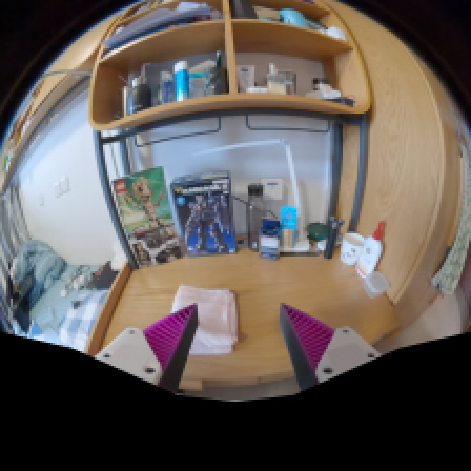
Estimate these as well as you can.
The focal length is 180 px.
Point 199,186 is 290 millimeters above the table.
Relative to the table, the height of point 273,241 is 82 millimeters.
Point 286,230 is 101 millimeters above the table.
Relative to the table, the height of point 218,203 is 225 millimeters.
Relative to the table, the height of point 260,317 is 0 millimeters.
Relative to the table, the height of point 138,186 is 321 millimeters.
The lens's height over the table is 446 millimeters.
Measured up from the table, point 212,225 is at 142 millimeters.
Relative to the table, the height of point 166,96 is 592 millimeters.
